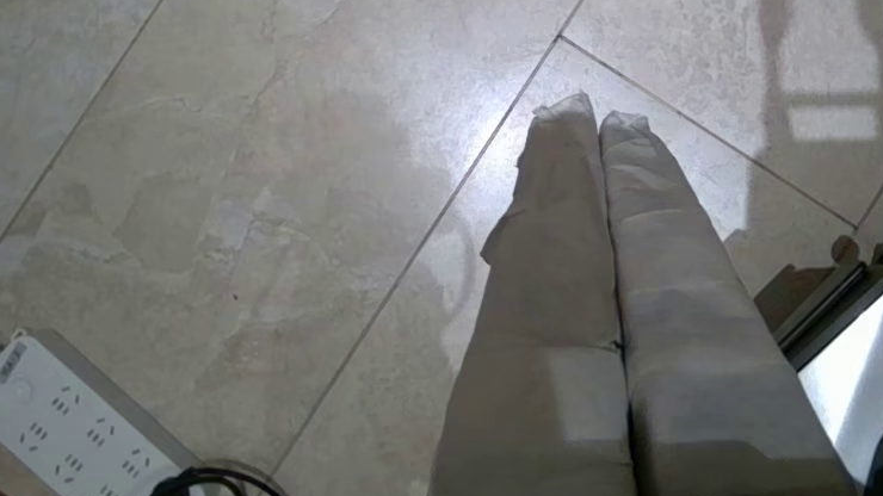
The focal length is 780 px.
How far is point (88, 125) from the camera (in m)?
0.721
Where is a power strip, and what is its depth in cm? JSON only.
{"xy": [44, 401], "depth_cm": 68.4}
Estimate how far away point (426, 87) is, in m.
0.725
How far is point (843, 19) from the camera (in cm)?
73.0
